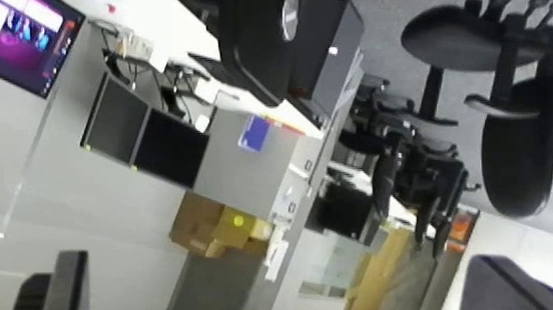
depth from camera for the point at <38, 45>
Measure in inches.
Around 97.3 inches.
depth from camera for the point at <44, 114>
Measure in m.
The camera is 3.043 meters from the point at <44, 114>.
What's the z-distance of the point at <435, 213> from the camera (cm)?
Close to 728.7 centimeters.
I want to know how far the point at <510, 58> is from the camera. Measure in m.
About 2.491 meters from the camera.
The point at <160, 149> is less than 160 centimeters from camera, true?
no
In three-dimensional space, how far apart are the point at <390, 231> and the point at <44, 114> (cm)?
Around 554.8 centimeters.
